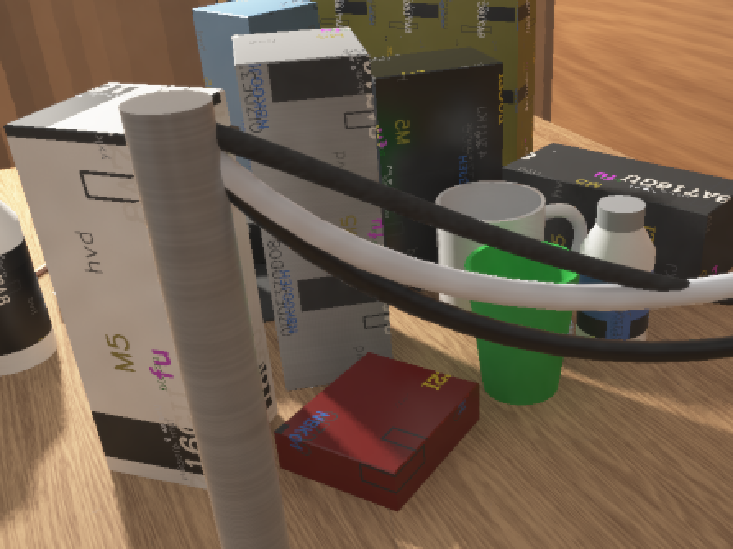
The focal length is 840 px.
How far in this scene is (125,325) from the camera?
1.405 feet

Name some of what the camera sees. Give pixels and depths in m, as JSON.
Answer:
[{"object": "box", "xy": [379, 430], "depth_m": 0.454}]

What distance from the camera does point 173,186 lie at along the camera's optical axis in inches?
8.78

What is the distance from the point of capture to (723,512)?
1.343 feet

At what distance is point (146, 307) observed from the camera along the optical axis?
41.7 centimetres

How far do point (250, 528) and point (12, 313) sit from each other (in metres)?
0.362

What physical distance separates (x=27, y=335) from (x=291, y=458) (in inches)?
9.02

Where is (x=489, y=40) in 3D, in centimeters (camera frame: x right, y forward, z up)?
(10.7, 73.8, 20.1)

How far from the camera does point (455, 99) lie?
601 millimetres

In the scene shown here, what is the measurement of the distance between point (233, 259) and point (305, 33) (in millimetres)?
309

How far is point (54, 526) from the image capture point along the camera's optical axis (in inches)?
17.66

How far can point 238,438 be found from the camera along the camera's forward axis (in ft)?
0.851

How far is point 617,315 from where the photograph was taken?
53.0 cm

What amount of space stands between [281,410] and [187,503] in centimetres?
9.1

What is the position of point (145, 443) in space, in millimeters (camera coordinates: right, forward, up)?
(-119, 464, -92)
